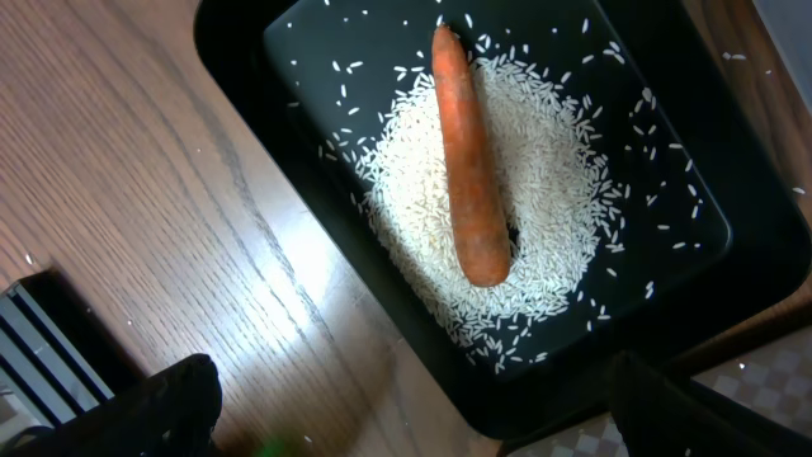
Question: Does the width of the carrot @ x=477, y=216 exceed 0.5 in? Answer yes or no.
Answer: yes

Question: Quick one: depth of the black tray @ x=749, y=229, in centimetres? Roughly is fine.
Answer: Its depth is about 21 cm.

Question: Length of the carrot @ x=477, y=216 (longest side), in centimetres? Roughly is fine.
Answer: Around 13 cm, longest side.

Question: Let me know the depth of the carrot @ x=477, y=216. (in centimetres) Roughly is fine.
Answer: Roughly 21 cm from the viewpoint.

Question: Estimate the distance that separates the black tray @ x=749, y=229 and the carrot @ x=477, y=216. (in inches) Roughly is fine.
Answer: Close to 6 in.

